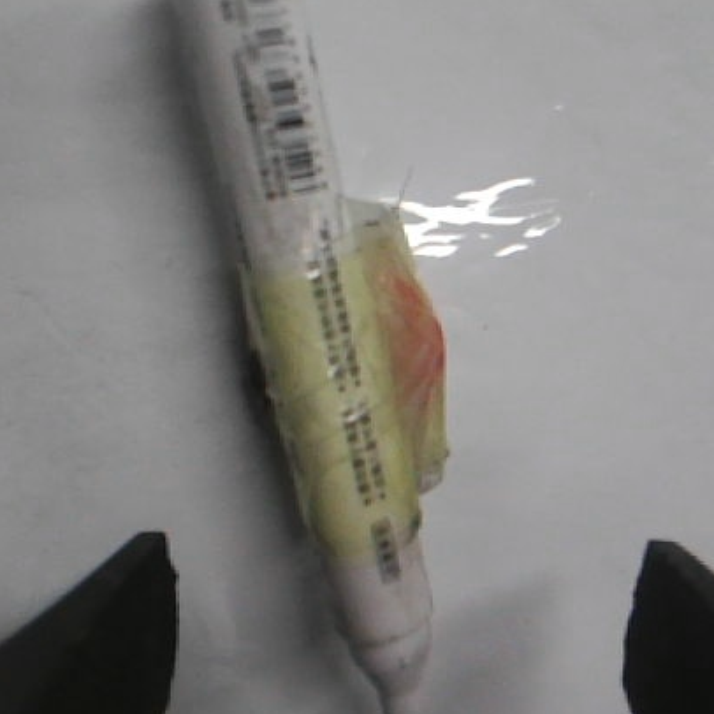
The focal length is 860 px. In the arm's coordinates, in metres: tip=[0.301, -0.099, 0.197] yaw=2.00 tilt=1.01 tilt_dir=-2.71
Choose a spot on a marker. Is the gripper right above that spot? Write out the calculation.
Marker: pixel (343, 326)
Going straight down, the gripper lands at: (398, 644)
Offset right in the image ≈ -0.009 m
Offset up in the image ≈ 0.031 m
Image right, in the arm's axes = (cos(yaw), sin(yaw)) = (cos(2.00), sin(2.00)) = (-0.416, 0.909)
Image up, in the arm's axes = (-sin(yaw), cos(yaw)) = (-0.909, -0.416)
Move = offset right × image right + offset up × image up = -0.009 × (-0.416, 0.909) + 0.031 × (-0.909, -0.416) = (-0.024, -0.021) m
New position = tip + move = (0.301, -0.099) + (-0.024, -0.021) = (0.277, -0.120) m
Length of the move = √((-0.024)² + (-0.021)²) = 0.032 m
Lined up (within 0.02 m)? 0.032 ≥ 0.02, so no
